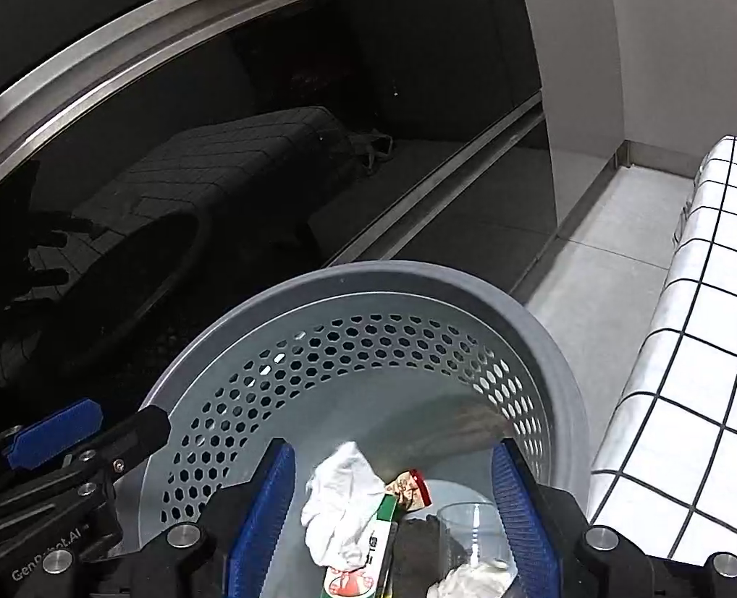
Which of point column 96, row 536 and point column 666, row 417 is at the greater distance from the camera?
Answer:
Point column 666, row 417 is further.
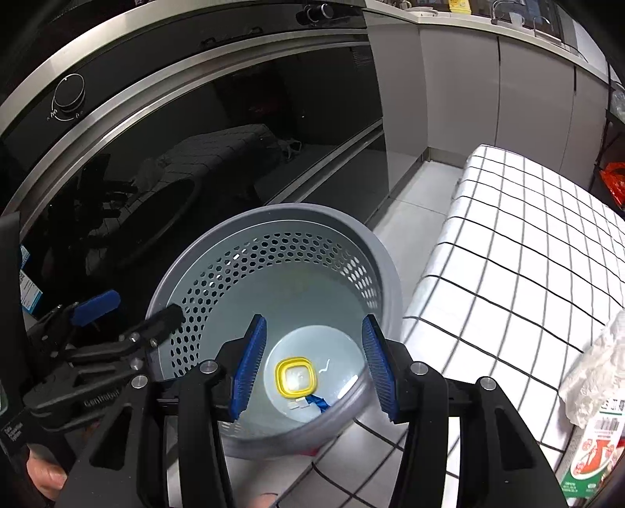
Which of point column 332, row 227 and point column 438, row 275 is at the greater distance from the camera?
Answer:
Point column 332, row 227 is further.
